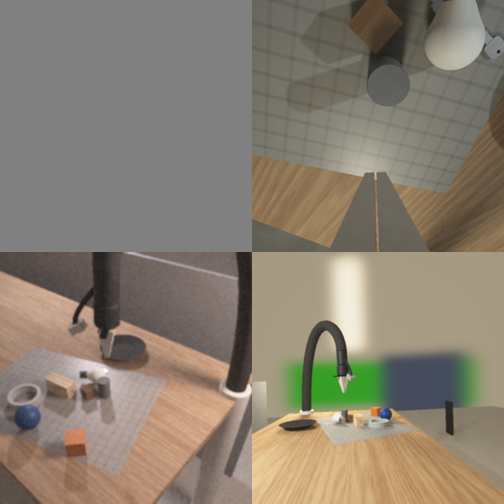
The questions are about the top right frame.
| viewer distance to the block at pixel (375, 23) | 16.9 cm |
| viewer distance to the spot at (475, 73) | 22.4 cm |
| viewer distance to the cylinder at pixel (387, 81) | 16.6 cm |
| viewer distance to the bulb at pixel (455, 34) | 16.0 cm |
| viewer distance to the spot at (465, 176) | 29.1 cm |
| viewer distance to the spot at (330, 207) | 31.3 cm |
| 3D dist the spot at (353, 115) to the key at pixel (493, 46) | 16.7 cm |
